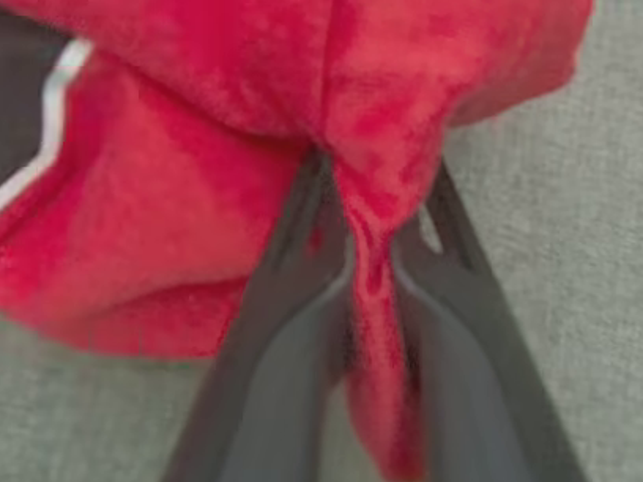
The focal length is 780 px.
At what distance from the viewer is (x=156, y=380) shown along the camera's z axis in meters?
0.133

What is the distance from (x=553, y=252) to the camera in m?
0.157

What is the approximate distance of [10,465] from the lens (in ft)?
0.416

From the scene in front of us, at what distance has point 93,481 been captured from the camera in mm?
130

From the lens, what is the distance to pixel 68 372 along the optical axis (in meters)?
0.130

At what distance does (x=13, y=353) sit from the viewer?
12.8 cm
